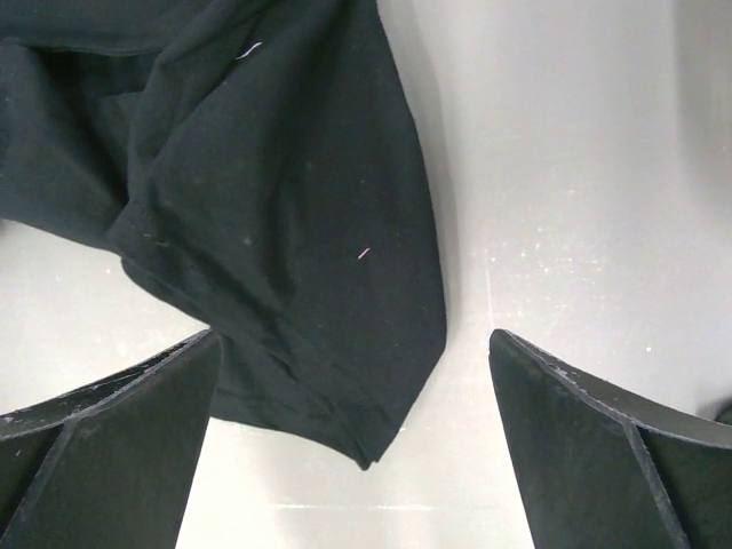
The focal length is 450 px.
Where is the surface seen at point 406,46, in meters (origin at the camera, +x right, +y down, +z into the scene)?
(0.020, -0.112, 0.214)

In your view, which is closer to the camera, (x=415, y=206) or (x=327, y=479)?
(x=415, y=206)

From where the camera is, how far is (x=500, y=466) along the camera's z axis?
0.26 metres

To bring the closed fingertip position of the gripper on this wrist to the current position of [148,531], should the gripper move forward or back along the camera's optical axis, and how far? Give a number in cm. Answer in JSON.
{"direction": "back", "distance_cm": 5.1}

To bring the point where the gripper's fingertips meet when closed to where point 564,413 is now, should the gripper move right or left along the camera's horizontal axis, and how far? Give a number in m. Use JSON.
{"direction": "right", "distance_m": 0.046}

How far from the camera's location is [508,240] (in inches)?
9.05

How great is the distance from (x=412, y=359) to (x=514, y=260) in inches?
3.04

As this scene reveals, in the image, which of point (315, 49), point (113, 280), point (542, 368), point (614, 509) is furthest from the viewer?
point (113, 280)

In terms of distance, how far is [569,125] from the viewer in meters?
0.21

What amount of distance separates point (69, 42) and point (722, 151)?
1.035 ft

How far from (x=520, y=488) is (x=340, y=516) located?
0.670 feet

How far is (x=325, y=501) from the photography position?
289 millimetres

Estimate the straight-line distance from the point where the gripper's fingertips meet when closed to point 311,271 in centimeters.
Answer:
9.7

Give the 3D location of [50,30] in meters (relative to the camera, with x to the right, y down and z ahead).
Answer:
(-0.159, -0.125, 0.224)

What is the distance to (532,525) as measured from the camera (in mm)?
113

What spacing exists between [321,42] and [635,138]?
152 mm

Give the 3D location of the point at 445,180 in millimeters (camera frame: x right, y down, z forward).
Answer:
(40, -50, 227)

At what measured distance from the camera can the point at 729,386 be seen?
23.1cm

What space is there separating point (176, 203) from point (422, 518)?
0.24 metres

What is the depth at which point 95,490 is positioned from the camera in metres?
0.08

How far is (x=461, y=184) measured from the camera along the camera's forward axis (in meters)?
0.23

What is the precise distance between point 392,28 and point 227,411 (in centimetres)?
23.5

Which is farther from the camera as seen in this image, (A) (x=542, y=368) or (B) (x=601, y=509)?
(A) (x=542, y=368)

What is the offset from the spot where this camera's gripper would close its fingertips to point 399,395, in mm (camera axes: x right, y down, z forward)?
(23, 47, 107)

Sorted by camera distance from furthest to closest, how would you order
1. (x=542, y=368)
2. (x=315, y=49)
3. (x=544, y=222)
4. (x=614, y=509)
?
1. (x=544, y=222)
2. (x=315, y=49)
3. (x=542, y=368)
4. (x=614, y=509)

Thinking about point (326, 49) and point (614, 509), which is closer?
point (614, 509)

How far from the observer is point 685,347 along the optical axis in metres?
0.23
